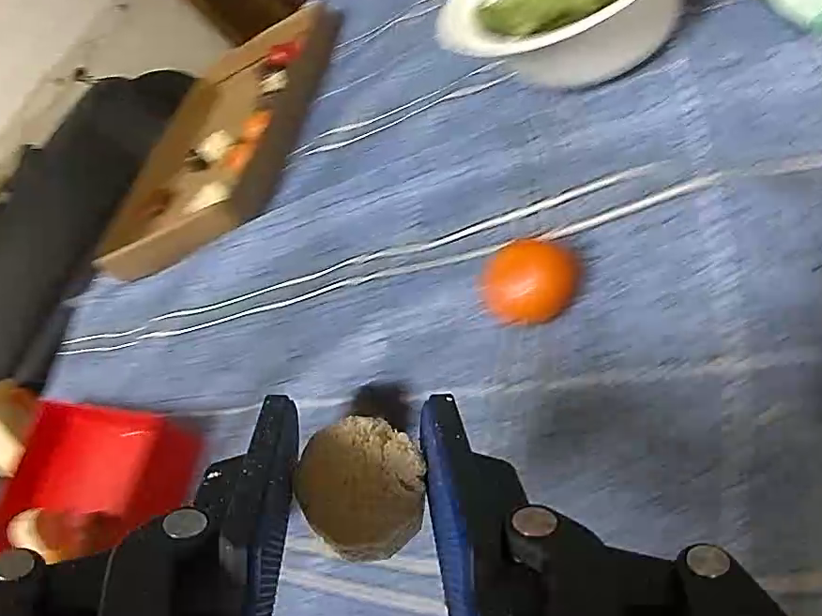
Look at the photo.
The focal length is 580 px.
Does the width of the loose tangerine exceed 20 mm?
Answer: Yes.
